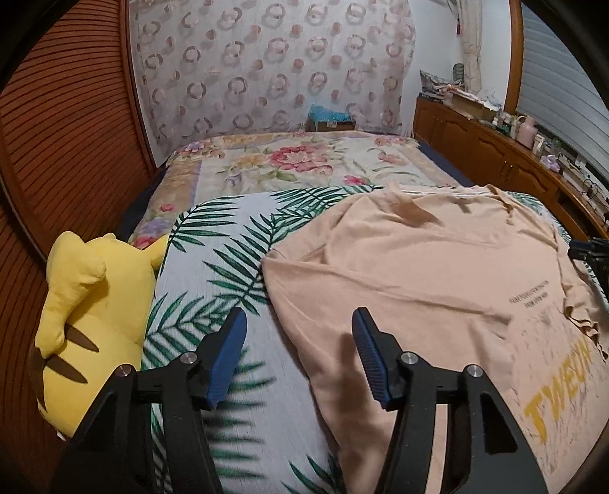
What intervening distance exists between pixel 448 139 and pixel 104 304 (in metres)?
2.044

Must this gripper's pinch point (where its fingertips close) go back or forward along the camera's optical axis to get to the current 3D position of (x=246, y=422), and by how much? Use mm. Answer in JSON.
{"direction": "back", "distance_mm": 32}

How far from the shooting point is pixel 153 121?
1359 millimetres

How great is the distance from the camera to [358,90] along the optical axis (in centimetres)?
148.8

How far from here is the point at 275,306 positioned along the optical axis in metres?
0.144

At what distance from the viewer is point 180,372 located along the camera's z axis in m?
0.066

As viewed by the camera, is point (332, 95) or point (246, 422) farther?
point (332, 95)

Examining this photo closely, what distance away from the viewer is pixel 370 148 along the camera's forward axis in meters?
1.034

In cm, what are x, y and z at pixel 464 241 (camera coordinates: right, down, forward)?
(16.5, -1.4, 19.3)

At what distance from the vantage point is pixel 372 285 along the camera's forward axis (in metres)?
0.154

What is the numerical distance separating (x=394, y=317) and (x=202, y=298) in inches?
5.10

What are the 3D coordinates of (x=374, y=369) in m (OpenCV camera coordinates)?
(0.029, 0.043, 0.079)

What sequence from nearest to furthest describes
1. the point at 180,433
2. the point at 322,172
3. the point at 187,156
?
the point at 180,433, the point at 322,172, the point at 187,156

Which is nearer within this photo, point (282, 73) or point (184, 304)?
point (184, 304)

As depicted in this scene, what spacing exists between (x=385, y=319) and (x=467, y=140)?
174.7cm

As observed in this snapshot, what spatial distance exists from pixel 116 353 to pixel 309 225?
0.320m

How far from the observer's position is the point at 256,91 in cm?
141.2

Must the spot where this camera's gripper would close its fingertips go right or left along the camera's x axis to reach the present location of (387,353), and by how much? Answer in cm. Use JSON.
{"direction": "right", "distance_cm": 3.4}

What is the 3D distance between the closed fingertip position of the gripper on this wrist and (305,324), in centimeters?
0.7

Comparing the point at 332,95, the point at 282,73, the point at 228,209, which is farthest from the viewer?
the point at 332,95

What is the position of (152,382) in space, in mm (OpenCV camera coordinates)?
(-52, 45, 63)

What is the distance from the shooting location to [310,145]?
1.032m

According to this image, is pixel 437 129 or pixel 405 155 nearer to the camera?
pixel 405 155

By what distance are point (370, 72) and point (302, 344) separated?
201.8 centimetres

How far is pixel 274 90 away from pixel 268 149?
2.846ft

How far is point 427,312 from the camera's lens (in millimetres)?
141

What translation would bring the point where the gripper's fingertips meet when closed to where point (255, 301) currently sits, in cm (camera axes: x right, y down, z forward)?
(-2.9, -0.4, 2.2)
